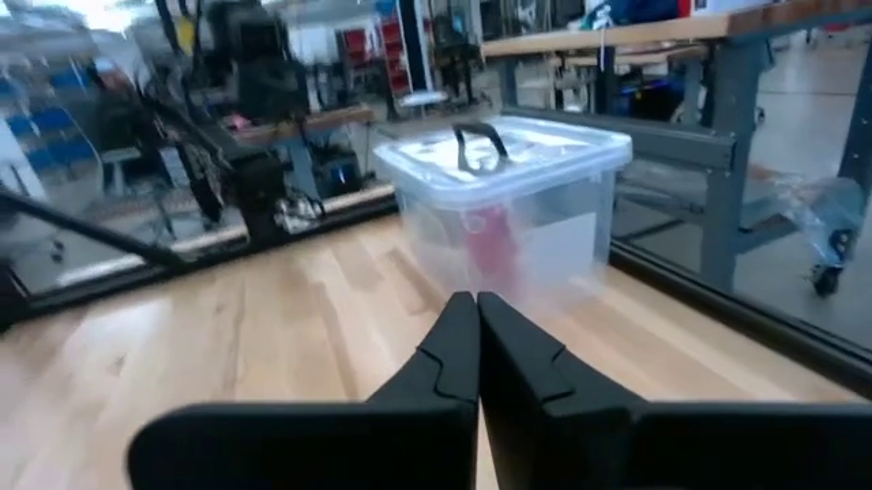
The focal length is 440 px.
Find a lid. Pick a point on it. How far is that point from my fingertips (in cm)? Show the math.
Where the fingertips would meet: pixel (476, 317), depth ~ 10.9 cm
Lid: pixel (567, 151), depth ~ 38.1 cm
Forward = object depth - fingertip depth = 38.1 - 10.9 = 27.2 cm
Right of the fingertips ~ 10.6 cm
Down from the fingertips ~ -9.7 cm
Straight-line distance = sqrt(forward**2 + right**2 + down**2) = sqrt(27.2**2 + 10.6**2 + (-9.7)**2) = 30.8 cm
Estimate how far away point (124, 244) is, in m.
0.665
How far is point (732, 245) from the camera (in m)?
1.283
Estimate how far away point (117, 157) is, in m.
2.646
